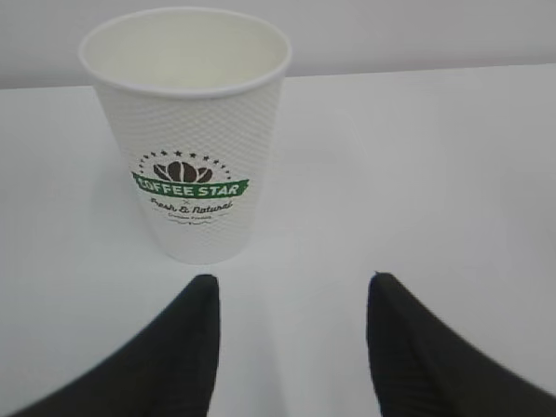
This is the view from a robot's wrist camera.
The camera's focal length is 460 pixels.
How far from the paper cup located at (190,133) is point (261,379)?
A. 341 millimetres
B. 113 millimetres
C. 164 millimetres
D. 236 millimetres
B
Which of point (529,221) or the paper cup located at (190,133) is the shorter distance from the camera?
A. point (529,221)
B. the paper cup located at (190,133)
B
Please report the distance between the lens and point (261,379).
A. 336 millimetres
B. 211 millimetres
B
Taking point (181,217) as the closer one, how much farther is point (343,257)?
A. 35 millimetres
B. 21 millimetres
A
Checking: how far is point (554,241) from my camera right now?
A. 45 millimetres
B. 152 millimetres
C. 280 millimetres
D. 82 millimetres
C
